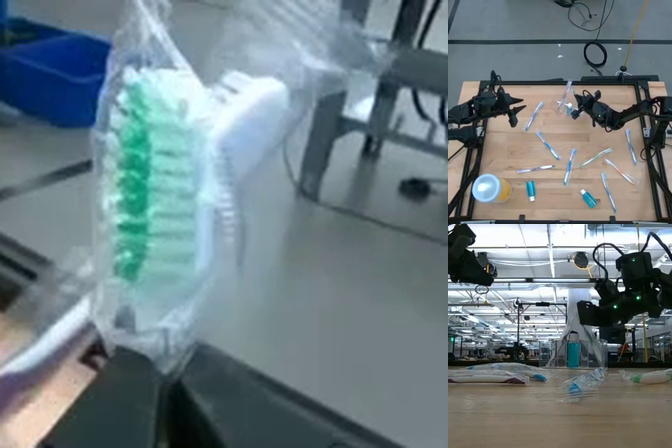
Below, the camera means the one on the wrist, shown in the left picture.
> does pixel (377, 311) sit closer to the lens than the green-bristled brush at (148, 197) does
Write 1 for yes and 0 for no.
0
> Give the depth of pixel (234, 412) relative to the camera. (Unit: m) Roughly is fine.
0.08m
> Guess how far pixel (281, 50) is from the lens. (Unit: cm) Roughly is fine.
15cm
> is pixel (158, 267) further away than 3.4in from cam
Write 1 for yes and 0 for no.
1
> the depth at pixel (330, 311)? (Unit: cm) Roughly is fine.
210cm
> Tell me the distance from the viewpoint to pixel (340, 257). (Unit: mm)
2392mm
